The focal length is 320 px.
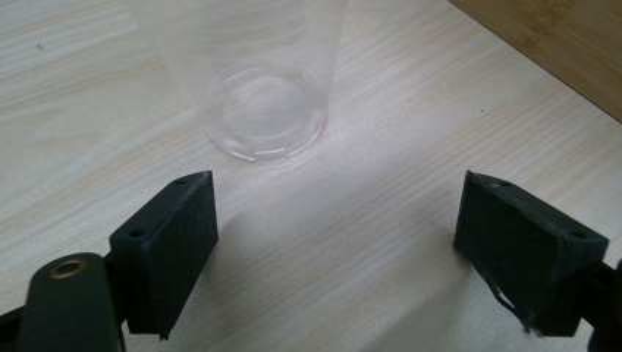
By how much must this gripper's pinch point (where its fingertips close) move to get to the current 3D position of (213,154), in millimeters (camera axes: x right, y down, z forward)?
(-46, -15, 5)

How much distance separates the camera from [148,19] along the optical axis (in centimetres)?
6.6

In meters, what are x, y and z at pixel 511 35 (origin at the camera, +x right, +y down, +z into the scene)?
(0.090, -0.063, 0.142)

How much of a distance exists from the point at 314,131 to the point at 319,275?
0.165 feet

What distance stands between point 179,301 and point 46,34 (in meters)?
0.160

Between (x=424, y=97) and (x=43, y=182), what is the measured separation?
0.485 feet

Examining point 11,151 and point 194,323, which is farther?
point 11,151

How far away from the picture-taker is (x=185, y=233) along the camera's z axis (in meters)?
0.072

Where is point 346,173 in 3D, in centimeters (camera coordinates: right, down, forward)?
(1.3, -0.1, 11.4)

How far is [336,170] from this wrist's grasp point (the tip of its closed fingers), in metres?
0.009

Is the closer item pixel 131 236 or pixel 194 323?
pixel 131 236

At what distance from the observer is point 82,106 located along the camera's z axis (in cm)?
13.0

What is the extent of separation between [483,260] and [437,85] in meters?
0.080

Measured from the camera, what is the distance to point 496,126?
123 millimetres

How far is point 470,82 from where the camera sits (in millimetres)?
134

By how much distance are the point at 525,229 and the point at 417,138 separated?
0.060 meters

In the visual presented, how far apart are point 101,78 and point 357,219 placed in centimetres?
12.5

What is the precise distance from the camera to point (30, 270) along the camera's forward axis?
99 mm

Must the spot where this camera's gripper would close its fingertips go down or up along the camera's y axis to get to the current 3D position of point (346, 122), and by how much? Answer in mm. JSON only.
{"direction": "up", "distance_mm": 28}

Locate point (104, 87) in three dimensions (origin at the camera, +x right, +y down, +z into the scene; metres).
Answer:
(-0.088, -0.038, 0.135)

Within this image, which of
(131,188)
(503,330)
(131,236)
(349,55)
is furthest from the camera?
(349,55)

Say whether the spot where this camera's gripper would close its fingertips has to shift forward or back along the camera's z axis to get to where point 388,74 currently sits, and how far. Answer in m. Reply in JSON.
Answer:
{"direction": "forward", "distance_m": 0.023}

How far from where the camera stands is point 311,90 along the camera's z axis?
0.093 m

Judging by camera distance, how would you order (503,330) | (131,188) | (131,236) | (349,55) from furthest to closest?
1. (349,55)
2. (131,188)
3. (503,330)
4. (131,236)

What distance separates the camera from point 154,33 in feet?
0.227

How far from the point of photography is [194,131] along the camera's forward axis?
12.3 centimetres

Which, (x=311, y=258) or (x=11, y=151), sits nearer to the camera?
(x=311, y=258)
